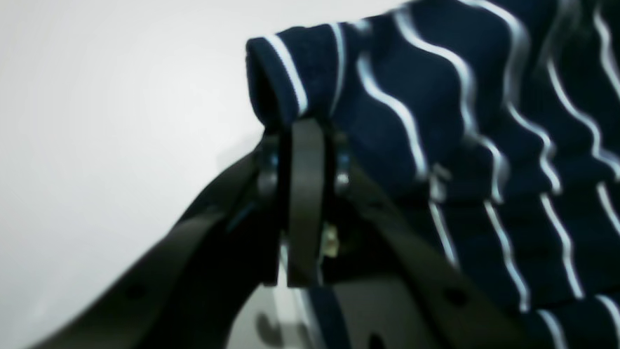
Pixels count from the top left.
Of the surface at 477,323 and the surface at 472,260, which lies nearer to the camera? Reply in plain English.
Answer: It looks like the surface at 477,323 is nearer.
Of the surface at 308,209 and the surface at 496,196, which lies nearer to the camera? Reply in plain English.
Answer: It looks like the surface at 308,209 is nearer.
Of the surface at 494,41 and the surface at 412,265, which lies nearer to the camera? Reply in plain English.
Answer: It looks like the surface at 412,265 is nearer.
